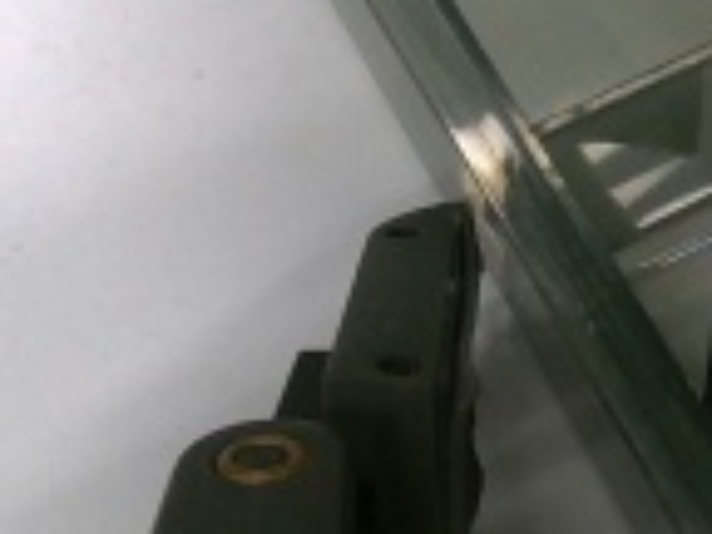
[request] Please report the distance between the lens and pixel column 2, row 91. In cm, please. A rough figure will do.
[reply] 13 cm
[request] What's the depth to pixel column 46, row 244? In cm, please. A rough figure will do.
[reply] 12 cm
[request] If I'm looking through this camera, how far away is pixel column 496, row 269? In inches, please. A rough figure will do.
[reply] 4 in
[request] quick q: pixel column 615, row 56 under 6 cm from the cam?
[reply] no
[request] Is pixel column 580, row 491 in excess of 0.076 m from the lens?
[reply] yes
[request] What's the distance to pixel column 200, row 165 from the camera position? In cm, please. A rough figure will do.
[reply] 12 cm
